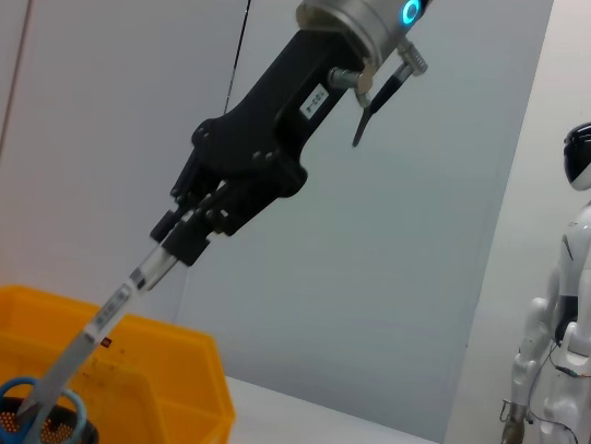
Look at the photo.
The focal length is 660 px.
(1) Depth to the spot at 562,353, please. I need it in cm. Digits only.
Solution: 184.2
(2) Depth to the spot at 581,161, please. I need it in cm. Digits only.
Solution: 200.9
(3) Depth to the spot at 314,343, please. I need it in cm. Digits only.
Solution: 92.9
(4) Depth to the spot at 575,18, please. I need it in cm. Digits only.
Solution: 272.5
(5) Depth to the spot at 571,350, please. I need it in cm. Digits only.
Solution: 181.7
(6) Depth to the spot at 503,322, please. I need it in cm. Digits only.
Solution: 261.4
